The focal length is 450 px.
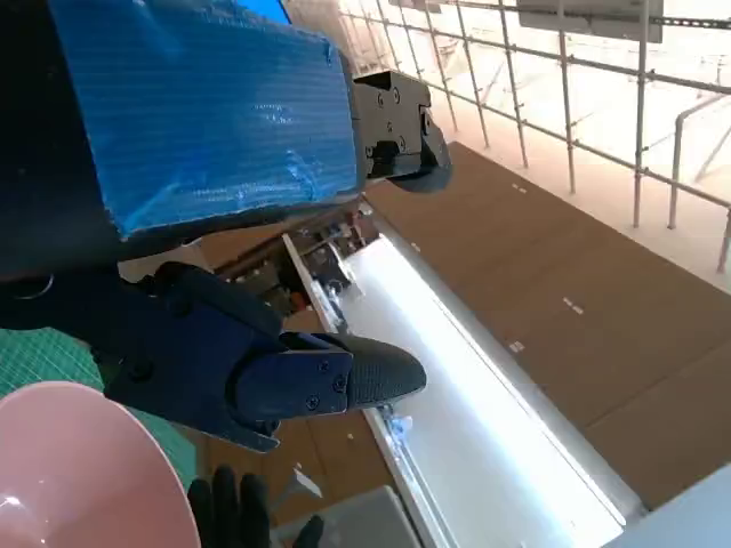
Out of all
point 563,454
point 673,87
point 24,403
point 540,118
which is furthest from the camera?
point 540,118

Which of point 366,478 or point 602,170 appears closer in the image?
point 366,478

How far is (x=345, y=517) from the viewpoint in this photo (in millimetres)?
1504

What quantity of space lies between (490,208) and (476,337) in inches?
39.96

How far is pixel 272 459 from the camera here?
6.729ft

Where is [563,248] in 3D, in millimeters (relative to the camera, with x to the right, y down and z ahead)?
(1072, -153, 2398)

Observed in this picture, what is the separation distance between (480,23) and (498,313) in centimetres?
264.6

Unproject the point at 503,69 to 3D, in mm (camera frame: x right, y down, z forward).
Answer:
(1127, -1685, 3608)

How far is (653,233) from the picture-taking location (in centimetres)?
272.0

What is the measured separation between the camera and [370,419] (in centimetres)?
202.5

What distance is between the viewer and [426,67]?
4526 millimetres

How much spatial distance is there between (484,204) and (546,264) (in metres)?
0.738

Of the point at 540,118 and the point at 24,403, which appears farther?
the point at 540,118

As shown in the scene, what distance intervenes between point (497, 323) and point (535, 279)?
1.101 feet

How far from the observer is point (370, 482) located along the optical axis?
5.931 ft

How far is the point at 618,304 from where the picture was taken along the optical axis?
2017mm

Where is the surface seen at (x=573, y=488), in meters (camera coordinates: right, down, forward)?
(0.833, 0.839, 1.761)

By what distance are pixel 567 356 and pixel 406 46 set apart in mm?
3895

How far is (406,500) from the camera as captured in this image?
1.741 meters

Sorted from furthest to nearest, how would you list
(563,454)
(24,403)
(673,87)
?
(673,87) → (563,454) → (24,403)

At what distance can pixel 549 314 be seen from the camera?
6.972ft

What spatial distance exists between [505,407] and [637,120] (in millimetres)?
1917

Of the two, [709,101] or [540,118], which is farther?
[540,118]
